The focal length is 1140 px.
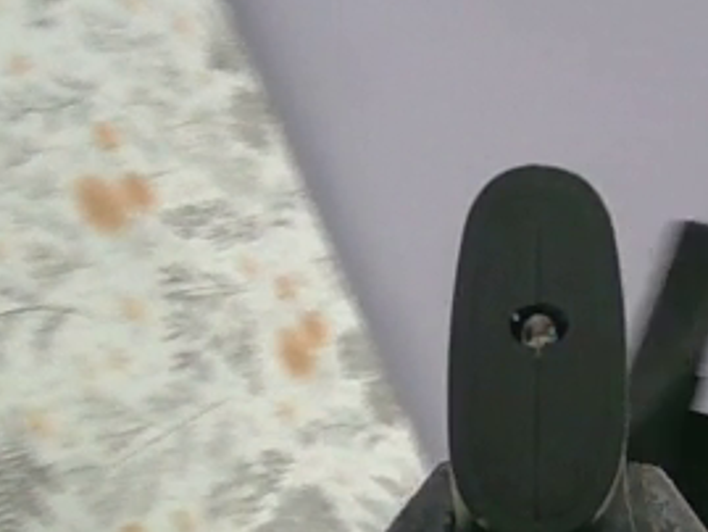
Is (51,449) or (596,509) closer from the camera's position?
(596,509)

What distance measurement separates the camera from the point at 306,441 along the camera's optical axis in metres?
0.80

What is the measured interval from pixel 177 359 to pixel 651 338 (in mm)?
466

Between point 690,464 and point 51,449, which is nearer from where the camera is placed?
point 690,464

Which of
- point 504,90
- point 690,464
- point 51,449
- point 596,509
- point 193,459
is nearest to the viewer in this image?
point 596,509

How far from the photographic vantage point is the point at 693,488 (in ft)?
0.98

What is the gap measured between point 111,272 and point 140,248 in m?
0.04

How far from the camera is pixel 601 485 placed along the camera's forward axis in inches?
3.46

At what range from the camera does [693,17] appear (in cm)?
81.0

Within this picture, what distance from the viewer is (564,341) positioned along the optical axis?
0.09 metres

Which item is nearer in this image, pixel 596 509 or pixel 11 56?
pixel 596 509

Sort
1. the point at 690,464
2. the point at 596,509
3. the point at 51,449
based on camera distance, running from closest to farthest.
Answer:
the point at 596,509
the point at 690,464
the point at 51,449

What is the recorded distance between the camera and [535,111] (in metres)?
0.88

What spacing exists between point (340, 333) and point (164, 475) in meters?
0.26

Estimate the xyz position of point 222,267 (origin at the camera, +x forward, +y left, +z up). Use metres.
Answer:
(0.804, 0.085, -0.002)

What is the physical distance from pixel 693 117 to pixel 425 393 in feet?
1.03

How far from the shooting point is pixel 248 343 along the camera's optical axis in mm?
791

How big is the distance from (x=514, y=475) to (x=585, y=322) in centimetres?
1.5

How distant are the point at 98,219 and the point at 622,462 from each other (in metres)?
0.65

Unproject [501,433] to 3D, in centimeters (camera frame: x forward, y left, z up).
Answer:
(9.1, -1.2, -1.4)

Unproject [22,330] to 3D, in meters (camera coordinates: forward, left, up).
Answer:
(0.629, 0.167, -0.035)

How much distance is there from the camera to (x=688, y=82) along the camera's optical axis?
2.681ft

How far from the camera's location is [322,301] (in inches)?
35.10
